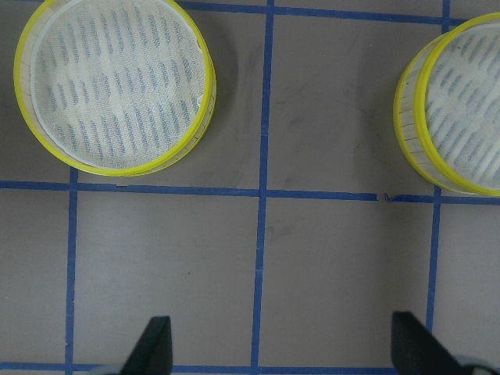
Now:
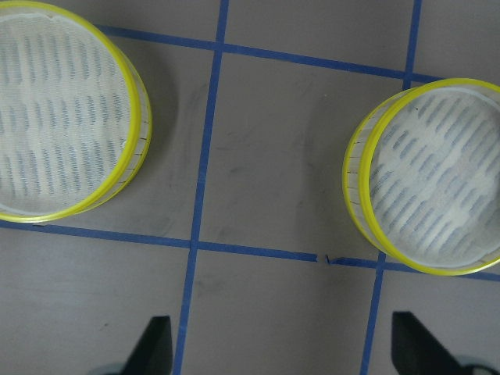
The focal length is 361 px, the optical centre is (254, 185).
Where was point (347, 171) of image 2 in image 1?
[398, 112]
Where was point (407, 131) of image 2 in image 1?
[452, 69]
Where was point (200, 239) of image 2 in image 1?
[268, 187]
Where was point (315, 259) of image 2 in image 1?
[375, 198]
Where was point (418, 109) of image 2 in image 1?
[460, 48]
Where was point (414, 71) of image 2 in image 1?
[451, 16]
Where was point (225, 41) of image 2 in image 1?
[275, 5]
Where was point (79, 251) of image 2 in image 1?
[159, 207]
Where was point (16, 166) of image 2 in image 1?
[102, 130]
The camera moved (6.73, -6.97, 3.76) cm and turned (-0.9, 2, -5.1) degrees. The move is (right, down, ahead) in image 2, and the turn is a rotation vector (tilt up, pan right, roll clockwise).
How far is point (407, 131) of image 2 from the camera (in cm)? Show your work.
In image 1: (452, 69)
Lens distortion: small
Without the rotation = (452, 69) rotated by (0.9, -2, 5.1) degrees = (446, 82)
Shift in y = 82 - 131 = -49 px
Pixels from centre = 82 - 185 = -103 px
Depth = (focal length × move down - pixels from centre × move ahead) / shift = (361 × (-6.97) - (-103) × 3.76) / (-49) = (-2516.17 - (-387.28)) / (-49) = -2128.89 / (-49) = 43.4 cm
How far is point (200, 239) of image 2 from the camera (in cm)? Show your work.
In image 1: (268, 187)
Lens distortion: small
Without the rotation = (268, 187) rotated by (0.9, -2, 5.1) degrees = (255, 182)
Shift in y = 182 - 239 = -57 px
Pixels from centre = 182 - 185 = -3 px
Depth = (focal length × move down - pixels from centre × move ahead) / shift = (361 × (-6.97) - (-3) × 3.76) / (-57) = (-2516.17 - (-11.28)) / (-57) = -2504.89 / (-57) = 43.9 cm
